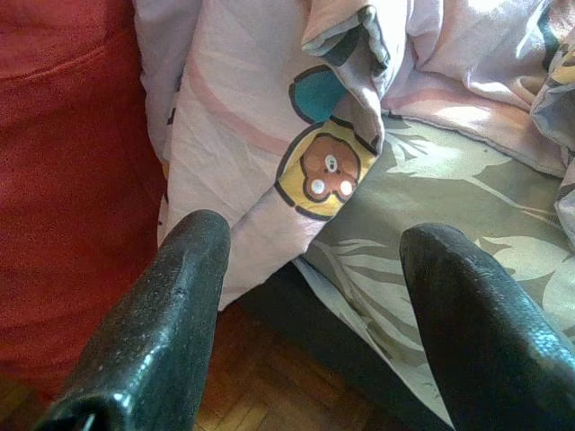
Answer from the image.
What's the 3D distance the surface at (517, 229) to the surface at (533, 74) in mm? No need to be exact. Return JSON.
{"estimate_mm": 118}
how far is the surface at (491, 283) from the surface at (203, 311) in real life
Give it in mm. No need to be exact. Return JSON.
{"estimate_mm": 56}
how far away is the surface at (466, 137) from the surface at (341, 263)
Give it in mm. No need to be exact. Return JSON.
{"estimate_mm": 141}
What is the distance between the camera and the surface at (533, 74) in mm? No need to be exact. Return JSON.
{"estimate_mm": 261}
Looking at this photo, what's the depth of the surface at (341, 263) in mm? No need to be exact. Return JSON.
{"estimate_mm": 318}
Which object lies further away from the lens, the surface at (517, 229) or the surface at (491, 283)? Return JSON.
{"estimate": "surface at (517, 229)"}
